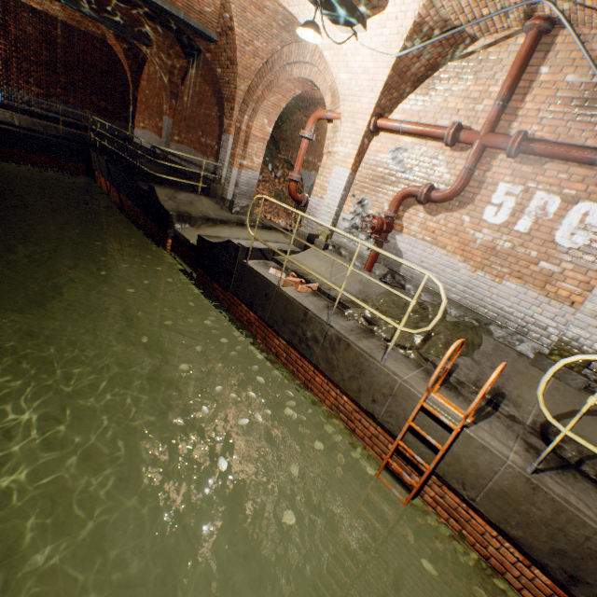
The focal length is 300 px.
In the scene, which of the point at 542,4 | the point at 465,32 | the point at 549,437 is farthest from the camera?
the point at 465,32

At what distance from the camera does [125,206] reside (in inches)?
419

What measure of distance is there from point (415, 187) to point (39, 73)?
663 inches

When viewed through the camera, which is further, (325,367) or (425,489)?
(325,367)

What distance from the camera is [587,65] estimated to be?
4.00 m

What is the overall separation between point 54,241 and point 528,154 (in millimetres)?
17493

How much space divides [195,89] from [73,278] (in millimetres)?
8967

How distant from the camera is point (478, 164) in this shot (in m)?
4.96

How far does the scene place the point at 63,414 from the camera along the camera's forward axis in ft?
24.4

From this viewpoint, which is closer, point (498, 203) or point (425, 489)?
point (425, 489)

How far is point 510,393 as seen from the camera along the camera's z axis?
13.1 feet

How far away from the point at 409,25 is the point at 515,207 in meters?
3.19

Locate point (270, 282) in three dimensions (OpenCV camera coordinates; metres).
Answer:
(-0.51, -0.29, 5.34)

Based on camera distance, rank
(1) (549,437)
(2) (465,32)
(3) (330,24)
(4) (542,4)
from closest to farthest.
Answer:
(1) (549,437), (4) (542,4), (2) (465,32), (3) (330,24)

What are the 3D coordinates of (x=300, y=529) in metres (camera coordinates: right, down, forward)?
(0.04, 4.04, 5.23)

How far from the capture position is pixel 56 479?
6160 millimetres

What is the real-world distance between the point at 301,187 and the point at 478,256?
35.7 ft

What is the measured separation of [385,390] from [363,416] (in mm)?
618

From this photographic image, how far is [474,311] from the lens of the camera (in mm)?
5105

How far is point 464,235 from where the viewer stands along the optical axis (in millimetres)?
5168

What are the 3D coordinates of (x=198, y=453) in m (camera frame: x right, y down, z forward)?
(-2.32, 3.60, 6.92)

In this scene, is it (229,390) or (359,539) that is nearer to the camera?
(359,539)

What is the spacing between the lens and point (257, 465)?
6004 millimetres
